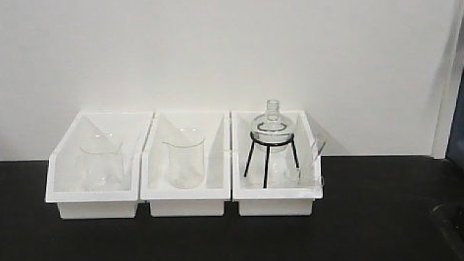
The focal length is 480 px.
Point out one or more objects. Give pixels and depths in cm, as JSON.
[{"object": "round glass flask", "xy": [271, 135], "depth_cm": 89.4}]
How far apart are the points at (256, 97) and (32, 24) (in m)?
0.464
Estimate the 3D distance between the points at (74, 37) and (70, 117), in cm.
17.0
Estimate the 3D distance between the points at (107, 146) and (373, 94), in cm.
56.8
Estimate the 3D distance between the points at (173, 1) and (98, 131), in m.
0.314
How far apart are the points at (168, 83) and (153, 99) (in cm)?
4.6
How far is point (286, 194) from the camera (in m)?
0.826
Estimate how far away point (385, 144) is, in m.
1.055
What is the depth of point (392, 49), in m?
0.969
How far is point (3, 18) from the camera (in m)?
0.930
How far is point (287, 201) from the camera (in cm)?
84.3
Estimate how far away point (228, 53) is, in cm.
96.6
